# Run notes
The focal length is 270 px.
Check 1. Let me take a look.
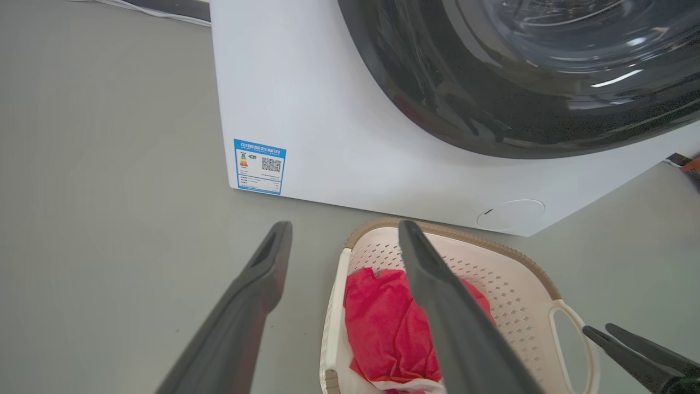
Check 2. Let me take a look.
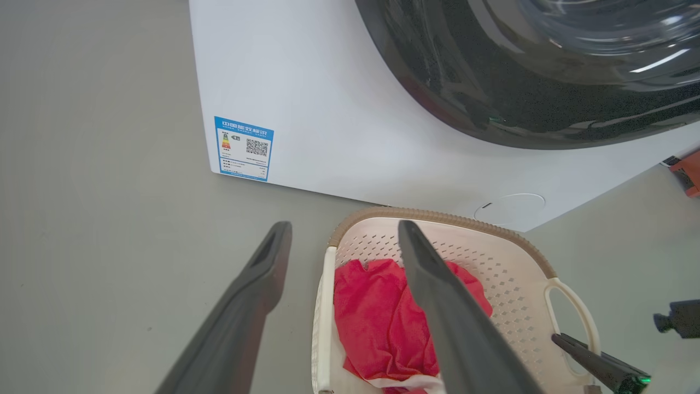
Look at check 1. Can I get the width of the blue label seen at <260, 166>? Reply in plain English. My estimate is 7.2 centimeters.
